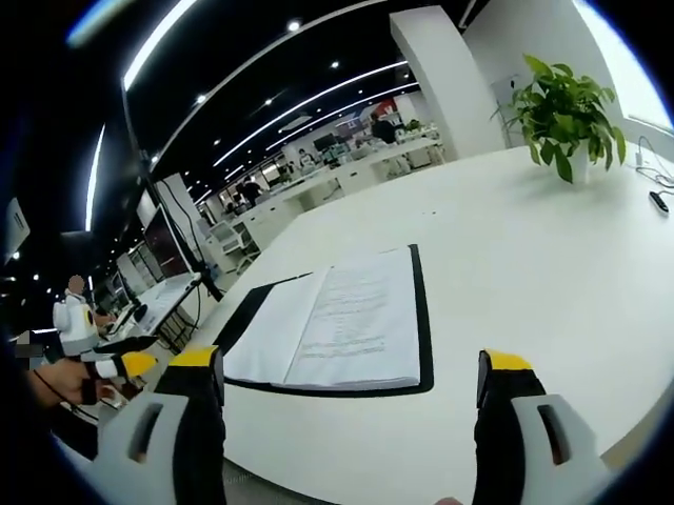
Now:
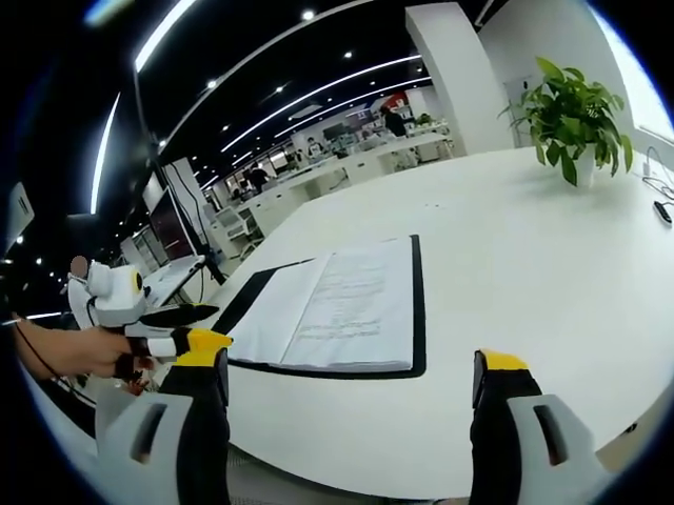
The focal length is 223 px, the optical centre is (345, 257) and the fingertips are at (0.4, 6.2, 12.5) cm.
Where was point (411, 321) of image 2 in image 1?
[416, 335]
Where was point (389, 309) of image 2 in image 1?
[393, 323]
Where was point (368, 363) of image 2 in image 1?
[374, 381]
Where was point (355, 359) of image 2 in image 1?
[361, 377]
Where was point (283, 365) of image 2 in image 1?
[287, 385]
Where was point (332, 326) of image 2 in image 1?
[335, 344]
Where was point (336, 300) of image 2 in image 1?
[338, 316]
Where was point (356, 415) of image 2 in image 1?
[365, 433]
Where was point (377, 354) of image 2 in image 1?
[383, 370]
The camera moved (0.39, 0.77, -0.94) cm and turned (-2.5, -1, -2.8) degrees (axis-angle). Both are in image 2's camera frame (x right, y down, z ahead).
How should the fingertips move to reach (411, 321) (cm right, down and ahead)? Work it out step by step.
Match in image 1: (416, 335)
Lens distortion: small
Corrected for the turn = (416, 335) rotated by (2.5, 1, 2.8) degrees = (416, 328)
Shift in y = 328 - 321 = 7 px, too small to triangulate
Depth ≈ 26.9 cm
Right of the camera ≈ 8.4 cm
Down from the camera ≈ 8.2 cm
From the fingertips = (right, down, depth) - fingertips = (8.4, 8.2, 26.9) - (0.4, 6.2, 12.5) = (8.0, 2.0, 14.4) cm
Is that point where the fingertips would close? no
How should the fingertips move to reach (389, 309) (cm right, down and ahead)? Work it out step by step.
Match in image 1: (393, 323)
Lens distortion: small
Corrected for the turn = (393, 323) rotated by (2.5, 1, 2.8) degrees = (393, 315)
Shift in y = 315 - 309 = 6 px, too small to triangulate
Depth ≈ 30.3 cm
Right of the camera ≈ 6.2 cm
Down from the camera ≈ 7.4 cm
From the fingertips = (right, down, depth) - fingertips = (6.2, 7.4, 30.3) - (0.4, 6.2, 12.5) = (5.8, 1.2, 17.8) cm
Is that point where the fingertips would close? no
